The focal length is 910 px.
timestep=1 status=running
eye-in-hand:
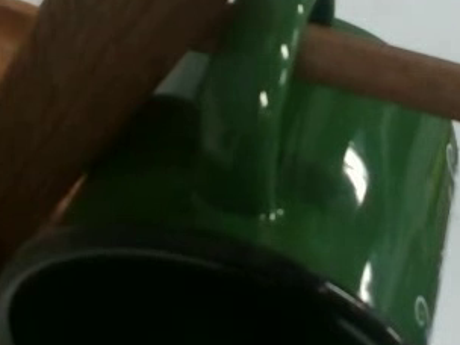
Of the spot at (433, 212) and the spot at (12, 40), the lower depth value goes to the spot at (433, 212).
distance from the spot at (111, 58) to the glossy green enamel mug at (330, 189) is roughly 1.7 inches
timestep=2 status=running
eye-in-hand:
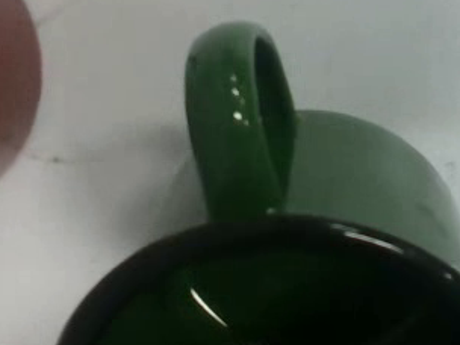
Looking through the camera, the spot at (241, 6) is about 10.5 inches away.
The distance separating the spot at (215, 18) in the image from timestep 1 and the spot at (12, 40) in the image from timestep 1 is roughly 6.1 inches.
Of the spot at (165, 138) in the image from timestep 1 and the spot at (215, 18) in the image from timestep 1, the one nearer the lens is the spot at (215, 18) in the image from timestep 1.
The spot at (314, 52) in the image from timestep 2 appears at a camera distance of 10.4 inches.
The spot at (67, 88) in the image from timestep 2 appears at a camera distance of 10.8 inches.
